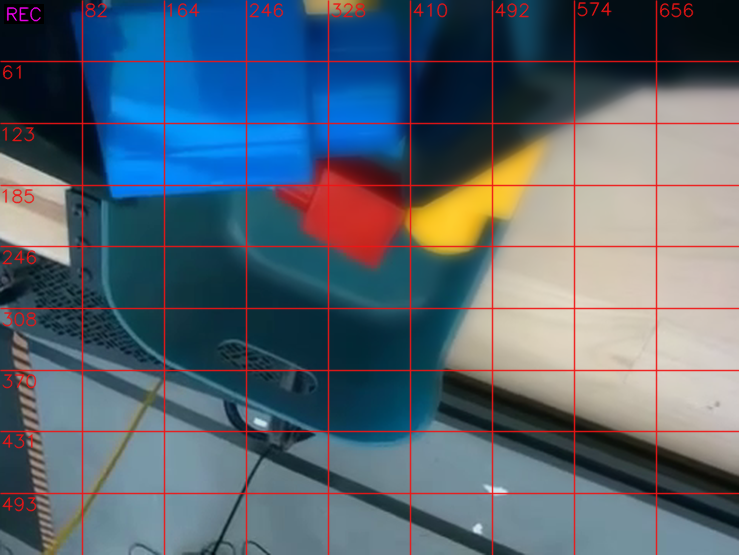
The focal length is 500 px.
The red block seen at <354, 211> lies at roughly 0.202 m from the camera.
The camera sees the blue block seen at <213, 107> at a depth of 0.079 m.
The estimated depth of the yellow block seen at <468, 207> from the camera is 0.166 m.
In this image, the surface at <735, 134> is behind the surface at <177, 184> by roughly 0.104 m.
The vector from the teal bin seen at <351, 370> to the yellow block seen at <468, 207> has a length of 0.095 m.
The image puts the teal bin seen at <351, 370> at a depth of 0.222 m.
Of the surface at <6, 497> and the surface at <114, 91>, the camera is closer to the surface at <114, 91>.
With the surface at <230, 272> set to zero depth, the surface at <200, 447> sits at 1.446 m.
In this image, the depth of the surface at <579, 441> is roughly 0.243 m.
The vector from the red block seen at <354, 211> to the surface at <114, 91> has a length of 0.131 m.
